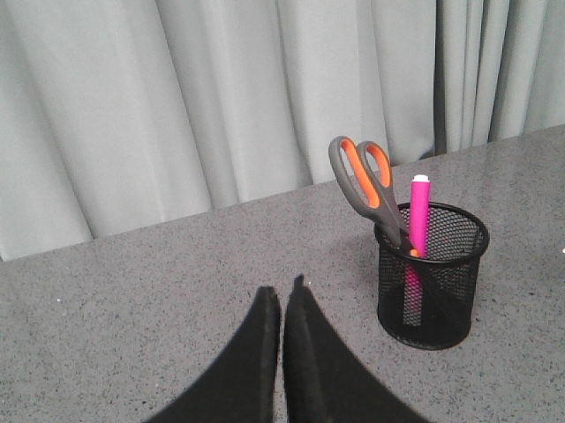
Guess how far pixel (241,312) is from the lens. 43.0 cm
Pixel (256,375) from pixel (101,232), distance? 58.0 cm
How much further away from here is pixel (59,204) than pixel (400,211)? 13.9 cm
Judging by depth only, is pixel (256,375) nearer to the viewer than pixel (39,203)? yep
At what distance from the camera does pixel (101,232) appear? 59.8 cm
